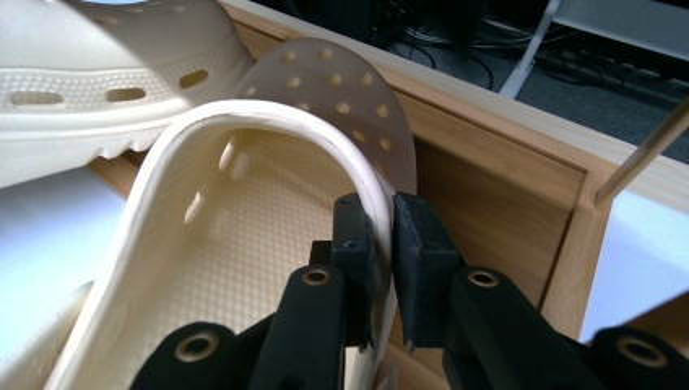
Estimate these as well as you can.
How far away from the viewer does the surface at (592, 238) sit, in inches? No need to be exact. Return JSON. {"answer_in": 8}
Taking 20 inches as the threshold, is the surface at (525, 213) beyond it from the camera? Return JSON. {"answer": false}
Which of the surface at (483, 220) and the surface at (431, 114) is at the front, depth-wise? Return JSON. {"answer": "surface at (483, 220)"}
